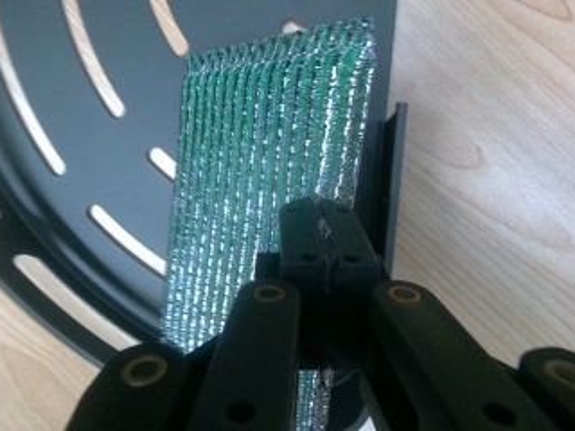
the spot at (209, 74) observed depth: 0.157 meters.
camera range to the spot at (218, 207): 0.156 meters.
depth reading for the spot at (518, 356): 0.170 meters.
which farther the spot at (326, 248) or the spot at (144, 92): The spot at (144, 92).
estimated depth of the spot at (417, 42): 0.163 meters.
